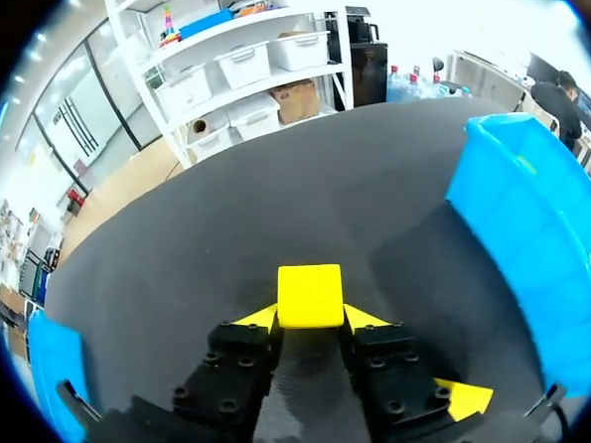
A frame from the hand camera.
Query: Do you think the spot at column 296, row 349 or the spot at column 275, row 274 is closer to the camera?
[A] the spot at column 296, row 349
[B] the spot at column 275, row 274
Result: A
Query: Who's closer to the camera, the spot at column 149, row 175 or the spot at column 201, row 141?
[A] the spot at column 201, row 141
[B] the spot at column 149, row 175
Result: A
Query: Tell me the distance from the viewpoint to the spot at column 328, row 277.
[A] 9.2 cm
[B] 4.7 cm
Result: A
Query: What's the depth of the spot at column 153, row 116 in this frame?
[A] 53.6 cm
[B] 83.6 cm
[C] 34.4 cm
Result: B
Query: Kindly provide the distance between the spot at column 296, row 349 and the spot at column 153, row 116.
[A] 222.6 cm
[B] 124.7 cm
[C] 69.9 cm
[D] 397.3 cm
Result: B
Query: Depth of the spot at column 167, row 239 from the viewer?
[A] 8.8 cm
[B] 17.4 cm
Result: B
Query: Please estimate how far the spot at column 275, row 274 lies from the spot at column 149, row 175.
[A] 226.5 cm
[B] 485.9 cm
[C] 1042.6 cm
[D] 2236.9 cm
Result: A
